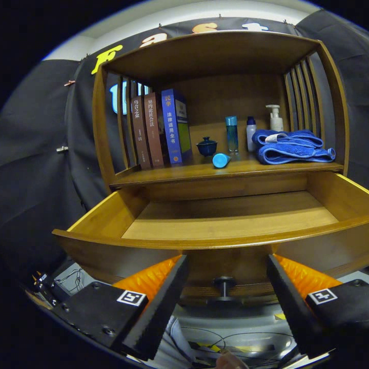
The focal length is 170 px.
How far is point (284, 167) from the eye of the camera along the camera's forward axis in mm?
311

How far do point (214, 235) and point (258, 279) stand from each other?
0.616ft

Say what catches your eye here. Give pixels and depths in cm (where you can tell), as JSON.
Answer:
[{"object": "drawer", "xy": [229, 225], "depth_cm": 35.1}, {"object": "tall clear blue bottle", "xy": [232, 134]}, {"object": "small dark knob", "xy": [224, 283]}, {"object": "wooden cabinet", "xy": [219, 102], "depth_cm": 59.0}, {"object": "folded blue towel", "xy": [293, 147], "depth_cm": 31.9}, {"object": "white pump bottle", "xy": [275, 118], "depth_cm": 47.3}]

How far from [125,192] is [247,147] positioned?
1.616ft

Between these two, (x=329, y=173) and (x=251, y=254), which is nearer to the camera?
(x=251, y=254)

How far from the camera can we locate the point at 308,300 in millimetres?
48

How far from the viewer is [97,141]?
366 mm

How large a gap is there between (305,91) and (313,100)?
0.05 meters

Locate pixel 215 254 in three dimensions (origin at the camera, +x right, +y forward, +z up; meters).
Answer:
(0.025, 0.136, -0.071)

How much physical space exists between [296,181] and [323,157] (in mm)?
141

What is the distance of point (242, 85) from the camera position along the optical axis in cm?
53.0

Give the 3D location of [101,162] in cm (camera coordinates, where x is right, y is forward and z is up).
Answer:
(-21.5, 38.7, 6.4)

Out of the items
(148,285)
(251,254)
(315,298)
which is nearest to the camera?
(315,298)

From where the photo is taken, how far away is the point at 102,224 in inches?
13.03

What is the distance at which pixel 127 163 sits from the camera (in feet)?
1.71

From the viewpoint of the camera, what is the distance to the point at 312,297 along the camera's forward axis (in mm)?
47

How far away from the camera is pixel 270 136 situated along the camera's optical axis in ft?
1.14

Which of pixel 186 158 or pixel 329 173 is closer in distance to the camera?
pixel 329 173
